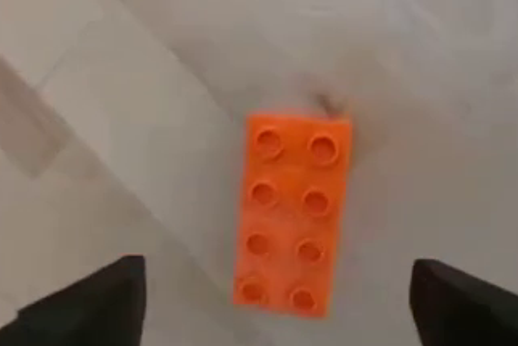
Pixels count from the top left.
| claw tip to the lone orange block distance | 4.5 cm. |
